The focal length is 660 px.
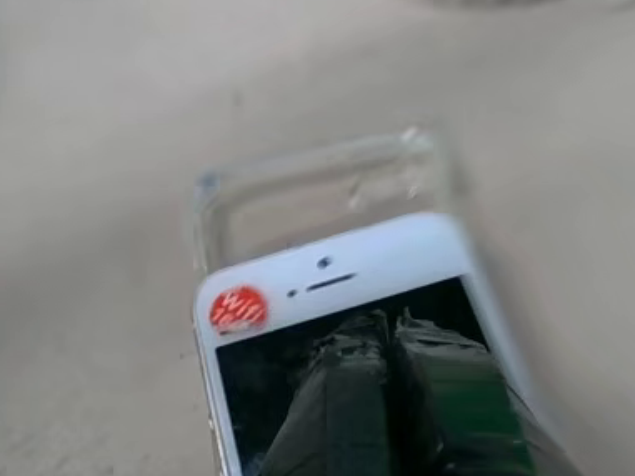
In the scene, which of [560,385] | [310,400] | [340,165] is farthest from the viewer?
[340,165]

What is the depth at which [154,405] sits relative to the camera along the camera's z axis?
0.444ft

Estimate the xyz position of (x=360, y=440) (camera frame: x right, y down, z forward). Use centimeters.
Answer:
(0.4, 2.0, 6.3)

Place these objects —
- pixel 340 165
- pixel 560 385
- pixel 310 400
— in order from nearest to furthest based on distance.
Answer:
pixel 310 400
pixel 560 385
pixel 340 165

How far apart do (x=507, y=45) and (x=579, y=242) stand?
60 mm

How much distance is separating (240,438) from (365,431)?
61mm

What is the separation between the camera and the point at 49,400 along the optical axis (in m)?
0.14

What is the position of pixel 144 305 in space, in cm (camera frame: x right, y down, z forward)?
(-3.9, 1.5, 14.7)

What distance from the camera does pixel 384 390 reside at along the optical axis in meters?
0.07

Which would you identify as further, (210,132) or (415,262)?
(210,132)

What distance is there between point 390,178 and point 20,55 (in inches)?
4.46

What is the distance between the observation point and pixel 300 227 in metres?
0.15

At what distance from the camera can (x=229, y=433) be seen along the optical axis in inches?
4.68

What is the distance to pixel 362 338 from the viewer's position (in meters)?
0.09

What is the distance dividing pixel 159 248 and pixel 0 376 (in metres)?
0.04

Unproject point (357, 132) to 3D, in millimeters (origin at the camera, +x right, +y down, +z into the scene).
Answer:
(10, -26, 166)

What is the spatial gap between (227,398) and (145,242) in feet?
0.17

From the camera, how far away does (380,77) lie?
0.17 metres

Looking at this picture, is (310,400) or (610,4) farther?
(610,4)

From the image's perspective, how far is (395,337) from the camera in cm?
8.5

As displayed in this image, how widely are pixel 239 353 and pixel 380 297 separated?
1.16 inches

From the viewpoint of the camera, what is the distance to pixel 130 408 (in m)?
0.14

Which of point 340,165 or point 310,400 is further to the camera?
point 340,165
